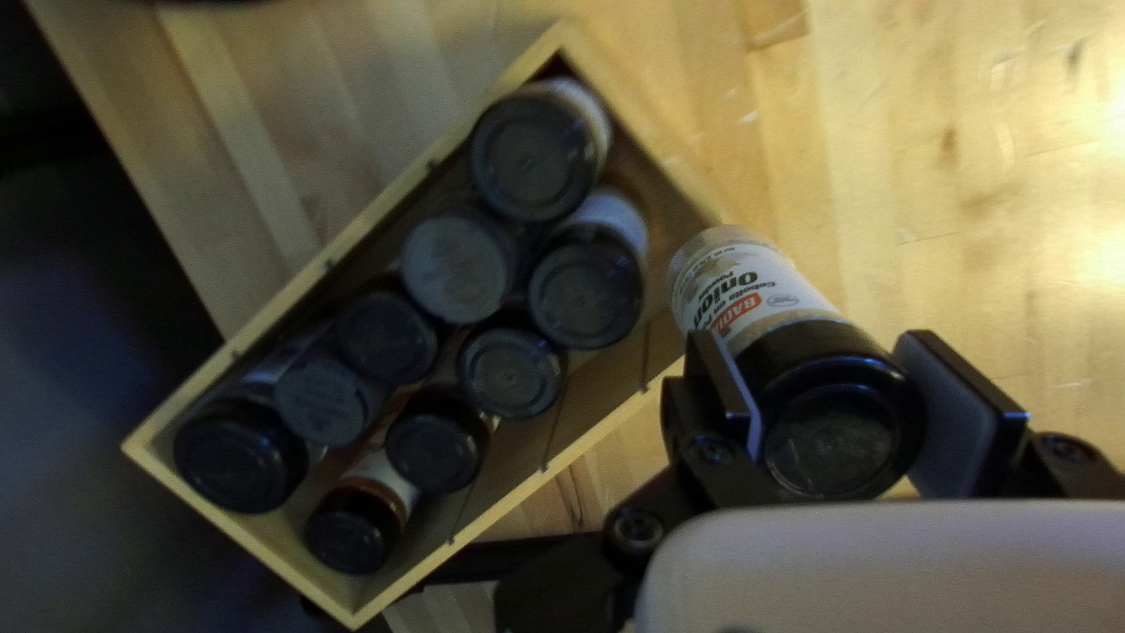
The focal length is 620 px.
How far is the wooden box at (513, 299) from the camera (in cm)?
29.3
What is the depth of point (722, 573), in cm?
7.3
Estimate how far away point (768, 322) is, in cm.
15.1
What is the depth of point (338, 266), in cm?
28.0
